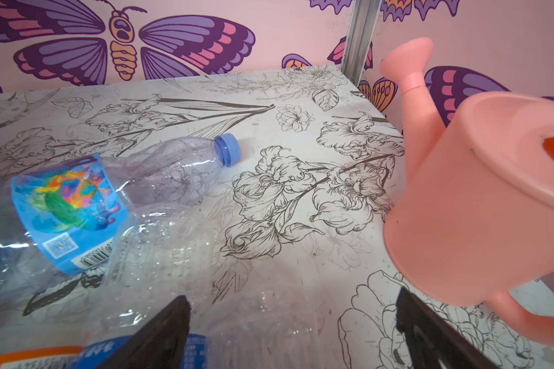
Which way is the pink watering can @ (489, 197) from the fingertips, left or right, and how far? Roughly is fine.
Right 4 in.

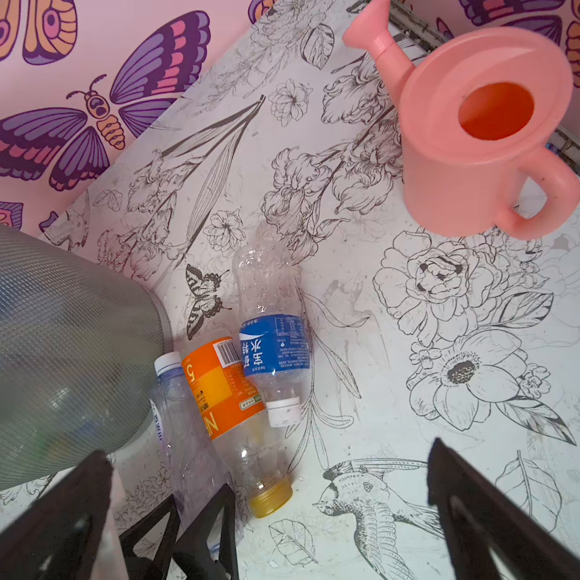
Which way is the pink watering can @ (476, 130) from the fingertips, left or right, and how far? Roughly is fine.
Right 5 in.

